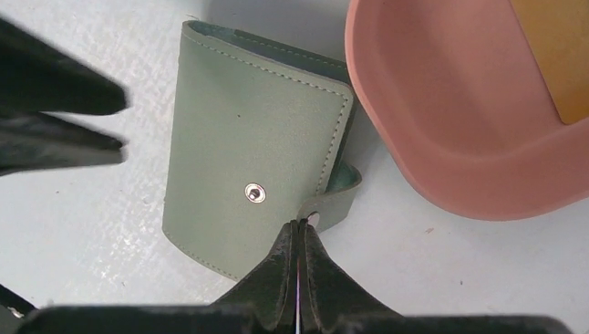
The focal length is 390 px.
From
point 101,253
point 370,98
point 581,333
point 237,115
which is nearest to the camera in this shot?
point 370,98

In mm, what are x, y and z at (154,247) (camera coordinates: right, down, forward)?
(-80, 46, 223)

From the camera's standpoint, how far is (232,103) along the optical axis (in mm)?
149

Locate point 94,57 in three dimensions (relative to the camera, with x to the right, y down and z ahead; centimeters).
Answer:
(-9.1, -5.0, 18.2)

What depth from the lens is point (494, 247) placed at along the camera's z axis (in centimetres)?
18.4

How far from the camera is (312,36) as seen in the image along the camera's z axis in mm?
162

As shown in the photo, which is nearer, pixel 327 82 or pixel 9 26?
pixel 9 26

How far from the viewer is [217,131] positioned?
0.157 m

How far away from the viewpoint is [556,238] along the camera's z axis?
177 mm

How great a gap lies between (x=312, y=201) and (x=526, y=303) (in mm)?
133

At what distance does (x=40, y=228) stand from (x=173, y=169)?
0.118m

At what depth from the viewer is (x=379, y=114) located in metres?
0.128

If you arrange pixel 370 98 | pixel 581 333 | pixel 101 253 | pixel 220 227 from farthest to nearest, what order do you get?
pixel 101 253 → pixel 581 333 → pixel 220 227 → pixel 370 98

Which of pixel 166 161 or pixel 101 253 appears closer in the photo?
pixel 166 161

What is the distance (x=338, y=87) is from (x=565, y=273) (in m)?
0.149

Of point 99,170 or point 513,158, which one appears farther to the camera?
point 99,170

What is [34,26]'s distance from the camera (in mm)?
182

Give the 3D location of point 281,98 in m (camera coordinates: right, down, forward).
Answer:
(-0.005, -0.024, 0.140)

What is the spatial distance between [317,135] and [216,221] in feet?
0.212

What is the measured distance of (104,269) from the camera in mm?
237

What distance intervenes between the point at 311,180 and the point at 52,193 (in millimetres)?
160

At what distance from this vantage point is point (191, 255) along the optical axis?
0.187 meters

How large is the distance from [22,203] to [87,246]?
0.043m
